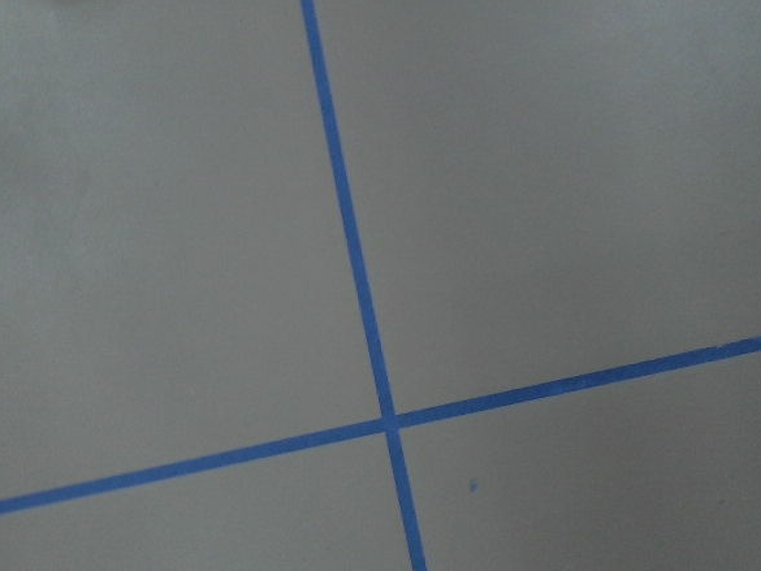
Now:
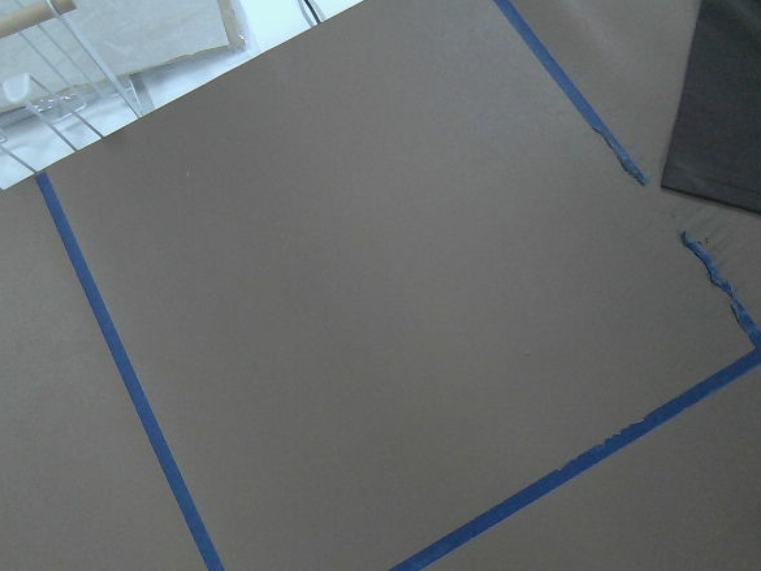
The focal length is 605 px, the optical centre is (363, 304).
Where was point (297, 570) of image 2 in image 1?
[445, 360]
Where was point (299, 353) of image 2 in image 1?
[500, 167]
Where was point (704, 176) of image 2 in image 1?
out of view
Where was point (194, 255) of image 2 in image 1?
[421, 43]
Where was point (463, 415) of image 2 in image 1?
[643, 271]
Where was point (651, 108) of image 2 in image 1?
out of view
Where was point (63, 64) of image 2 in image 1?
out of view
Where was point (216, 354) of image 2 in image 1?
[419, 145]
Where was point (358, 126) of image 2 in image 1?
out of view
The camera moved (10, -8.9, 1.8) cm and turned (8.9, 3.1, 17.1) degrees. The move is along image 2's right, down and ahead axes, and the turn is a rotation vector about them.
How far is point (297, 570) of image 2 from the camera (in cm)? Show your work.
Same point in image 1: (445, 360)
Lens distortion: small
Without the rotation = (445, 360) rotated by (-8.9, -3.1, -17.1) degrees = (441, 432)
Parallax in x = 441 - 297 = 144 px
Pixels from centre = 441 - 363 = 78 px
Depth = (focal length * move right - pixels from centre * move ahead) / parallax = (605 * 10 - 78 * 1.8) / 144 = (6050 - 140.4) / 144 = 5909.6 / 144 = 41.0 cm
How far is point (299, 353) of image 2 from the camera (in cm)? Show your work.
Same point in image 1: (500, 167)
Lens distortion: small
Without the rotation = (500, 167) rotated by (-8.9, -3.1, -17.1) degrees = (432, 235)
Parallax in x = 432 - 299 = 133 px
Pixels from centre = 432 - 363 = 69 px
Depth = (focal length * move right - pixels from centre * move ahead) / parallax = (605 * 10 - 69 * 1.8) / 133 = (6050 - 124.2) / 133 = 5925.8 / 133 = 44.6 cm
